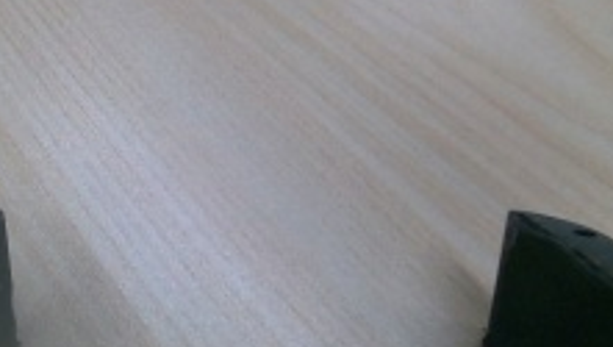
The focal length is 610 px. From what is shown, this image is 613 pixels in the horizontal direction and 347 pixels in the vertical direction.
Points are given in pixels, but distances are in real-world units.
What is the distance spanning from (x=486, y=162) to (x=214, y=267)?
0.058 m

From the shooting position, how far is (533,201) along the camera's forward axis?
0.124m

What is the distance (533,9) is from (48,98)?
112 millimetres

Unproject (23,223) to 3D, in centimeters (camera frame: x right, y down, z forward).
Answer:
(-5.2, 0.9, 10.5)

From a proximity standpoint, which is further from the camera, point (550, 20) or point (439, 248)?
point (550, 20)

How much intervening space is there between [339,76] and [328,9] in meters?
0.020

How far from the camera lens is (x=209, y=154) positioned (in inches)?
4.68

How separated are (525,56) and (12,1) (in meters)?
0.116

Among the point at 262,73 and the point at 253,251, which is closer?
the point at 253,251

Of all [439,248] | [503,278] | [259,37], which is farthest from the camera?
[259,37]

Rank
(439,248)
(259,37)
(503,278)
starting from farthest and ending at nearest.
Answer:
(259,37)
(439,248)
(503,278)

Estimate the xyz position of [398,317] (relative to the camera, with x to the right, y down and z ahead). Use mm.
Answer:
(15, 25, 107)

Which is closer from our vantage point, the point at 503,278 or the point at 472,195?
the point at 503,278

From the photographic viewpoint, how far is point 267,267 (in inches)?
4.26

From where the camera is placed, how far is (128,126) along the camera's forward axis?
4.71 inches

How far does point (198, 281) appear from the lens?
105 millimetres

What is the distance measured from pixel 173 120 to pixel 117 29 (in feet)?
0.094

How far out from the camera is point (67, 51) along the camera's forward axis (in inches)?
5.01

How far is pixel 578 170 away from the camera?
0.129m

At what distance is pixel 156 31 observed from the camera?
5.25 inches

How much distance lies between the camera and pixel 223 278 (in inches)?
4.16

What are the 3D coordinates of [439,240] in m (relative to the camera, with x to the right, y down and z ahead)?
(0.024, 0.012, 0.116)

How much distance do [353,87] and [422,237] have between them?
1.42 inches
